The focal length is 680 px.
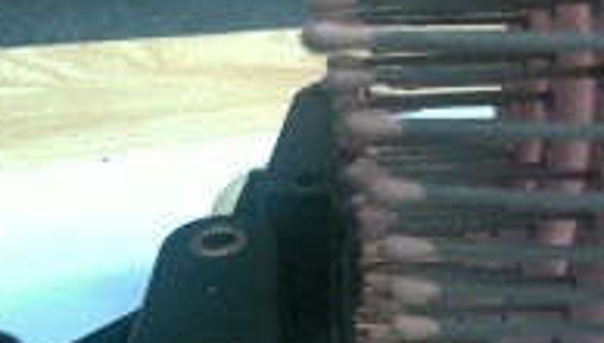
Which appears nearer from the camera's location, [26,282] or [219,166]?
[26,282]

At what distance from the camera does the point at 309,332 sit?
0.270 feet

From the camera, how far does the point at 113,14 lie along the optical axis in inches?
52.57

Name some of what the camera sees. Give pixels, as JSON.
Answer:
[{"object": "pink hairbrush", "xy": [602, 113]}]

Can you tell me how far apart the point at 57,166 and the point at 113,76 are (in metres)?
0.078

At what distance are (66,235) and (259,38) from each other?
0.177 m

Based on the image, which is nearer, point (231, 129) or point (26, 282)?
point (26, 282)

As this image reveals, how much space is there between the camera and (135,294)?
0.802 ft

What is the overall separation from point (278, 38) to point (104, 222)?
0.173m

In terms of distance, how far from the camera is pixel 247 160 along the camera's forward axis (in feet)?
0.979

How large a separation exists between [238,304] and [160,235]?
202 millimetres

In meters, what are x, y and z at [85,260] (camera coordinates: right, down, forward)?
(-0.074, 0.030, 0.249)

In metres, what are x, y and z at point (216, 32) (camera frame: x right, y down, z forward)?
(-0.168, -0.278, 1.365)

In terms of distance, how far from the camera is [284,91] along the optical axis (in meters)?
0.353

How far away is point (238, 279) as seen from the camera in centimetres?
7.0

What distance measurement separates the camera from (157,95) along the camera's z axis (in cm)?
33.5

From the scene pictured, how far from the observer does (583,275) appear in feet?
0.211

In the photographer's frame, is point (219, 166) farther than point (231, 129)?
No
